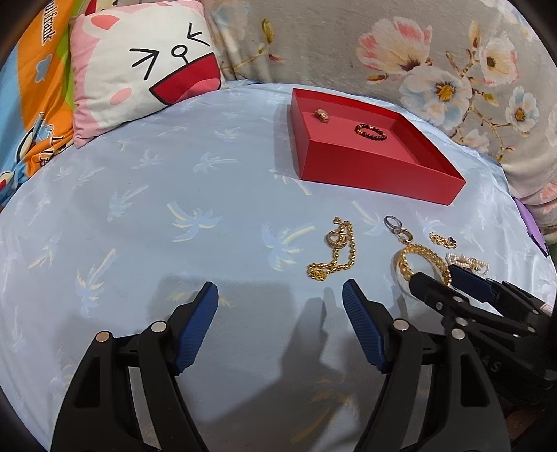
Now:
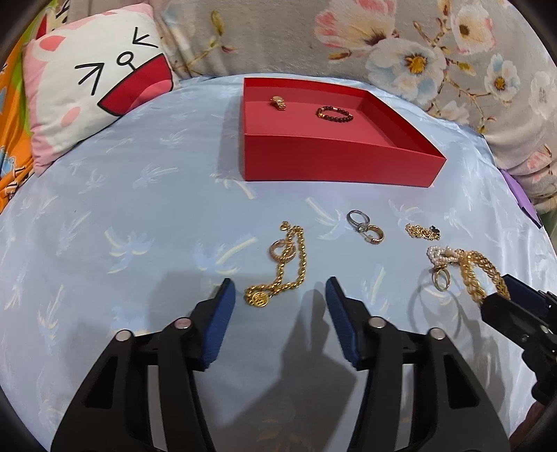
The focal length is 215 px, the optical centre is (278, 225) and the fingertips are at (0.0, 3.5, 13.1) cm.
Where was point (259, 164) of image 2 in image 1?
[315, 167]
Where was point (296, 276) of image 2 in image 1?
[347, 259]
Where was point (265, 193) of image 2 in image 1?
[318, 192]
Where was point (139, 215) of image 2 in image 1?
[203, 195]
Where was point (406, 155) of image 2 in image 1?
[432, 175]
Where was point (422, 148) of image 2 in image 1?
[446, 170]
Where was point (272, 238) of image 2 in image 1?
[327, 228]
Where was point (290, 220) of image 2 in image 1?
[341, 216]
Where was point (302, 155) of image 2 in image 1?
[352, 164]
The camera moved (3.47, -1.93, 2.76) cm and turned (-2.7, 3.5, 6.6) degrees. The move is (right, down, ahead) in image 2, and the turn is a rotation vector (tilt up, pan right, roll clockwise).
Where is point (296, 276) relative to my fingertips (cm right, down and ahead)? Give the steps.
Same point in image 1: (347, 259)
Lens distortion: too large to triangulate
Depth ~ 13.7 cm
Right of the camera = (x - centre x) * depth / focal length = (296 - 278) * 13.7 / 215 = 1.1 cm
Down from the camera = (y - centre y) * depth / focal length = (276 - 225) * 13.7 / 215 = 3.2 cm
Offset = (right, down, depth) - fingertips = (1.1, 3.2, 13.7) - (0.0, 3.5, 13.1) = (1.1, -0.3, 0.6) cm
Would closing now pinch that exact spot? maybe
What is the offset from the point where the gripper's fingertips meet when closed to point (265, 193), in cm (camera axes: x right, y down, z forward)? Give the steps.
Same point in image 1: (318, 192)
Lens distortion: small
With the camera's turn undone = (318, 192) rotated by (2.7, -3.5, -6.6) degrees = (300, 178)
Shift in x = 300 - 265 = 35 px
Pixels from centre = 300 - 278 = 22 px
Depth = (focal length * move right - pixels from centre * move ahead) / shift = (215 * 3.47 - 22 * 2.76) / 35 = (746.05 - 60.72) / 35 = 685.33 / 35 = 19.6 cm
Right of the camera = (x - centre x) * depth / focal length = (265 - 278) * 19.6 / 215 = -1.2 cm
Down from the camera = (y - centre y) * depth / focal length = (193 - 225) * 19.6 / 215 = -2.9 cm
Offset = (right, down, depth) - fingertips = (-1.2, -2.9, 19.6) - (0.0, 3.5, 13.1) = (-1.2, -6.4, 6.5) cm
Would closing now pinch that exact spot? no
